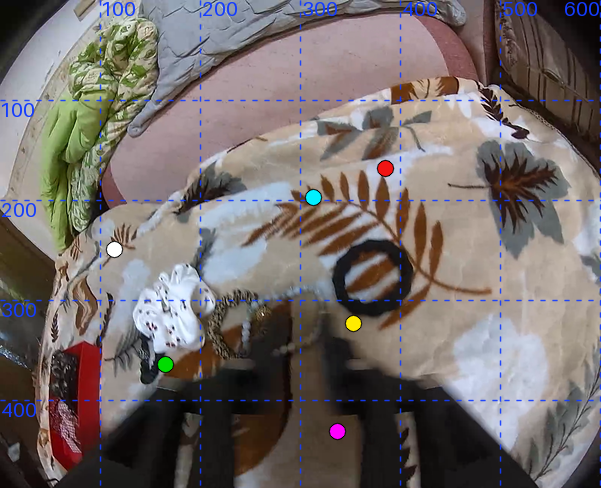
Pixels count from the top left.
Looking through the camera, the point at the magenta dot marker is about 0.110m away.
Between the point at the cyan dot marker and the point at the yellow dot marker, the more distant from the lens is the point at the cyan dot marker.
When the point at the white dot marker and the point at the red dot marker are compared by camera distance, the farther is the point at the white dot marker.
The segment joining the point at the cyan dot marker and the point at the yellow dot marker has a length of 0.125m.
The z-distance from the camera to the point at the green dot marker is 0.176m.
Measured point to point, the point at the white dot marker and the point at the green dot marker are 0.302m apart.
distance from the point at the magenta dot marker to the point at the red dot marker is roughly 0.224m
